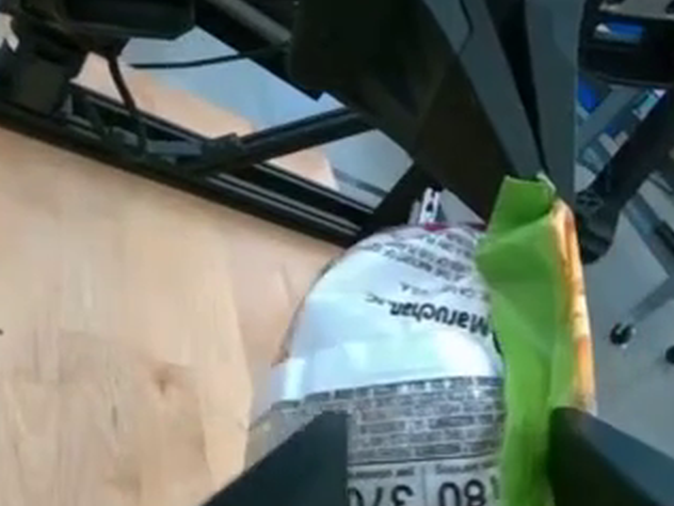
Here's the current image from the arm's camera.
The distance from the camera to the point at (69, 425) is 0.403 m.
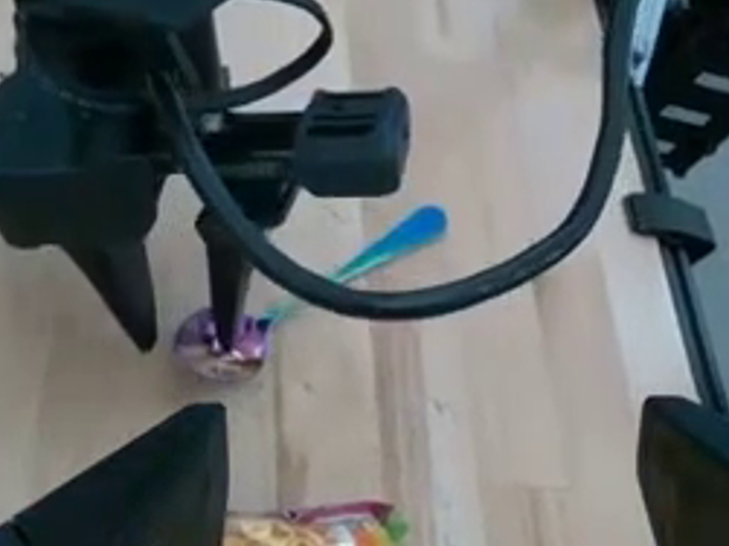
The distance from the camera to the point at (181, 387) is 0.381 m.
